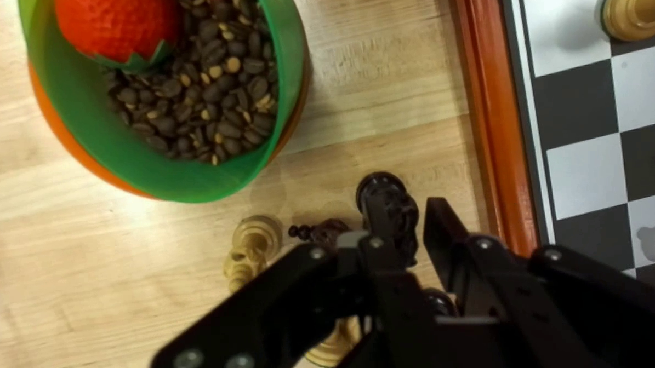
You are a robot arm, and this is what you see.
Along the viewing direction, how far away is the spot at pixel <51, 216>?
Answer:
Depth: 251 mm.
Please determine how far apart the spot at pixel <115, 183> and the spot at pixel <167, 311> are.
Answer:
113 mm
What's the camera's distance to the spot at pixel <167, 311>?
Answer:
The spot at pixel <167, 311> sits about 264 mm away.
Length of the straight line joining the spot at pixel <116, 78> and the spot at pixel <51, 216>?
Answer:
Looks like 116 mm.
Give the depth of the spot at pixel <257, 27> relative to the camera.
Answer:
The depth is 167 mm.
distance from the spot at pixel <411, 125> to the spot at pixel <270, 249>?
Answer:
111 mm
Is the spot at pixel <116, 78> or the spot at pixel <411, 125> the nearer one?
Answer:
The spot at pixel <116, 78>, I think.
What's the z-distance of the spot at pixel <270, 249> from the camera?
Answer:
It's roughly 239 mm from the lens.
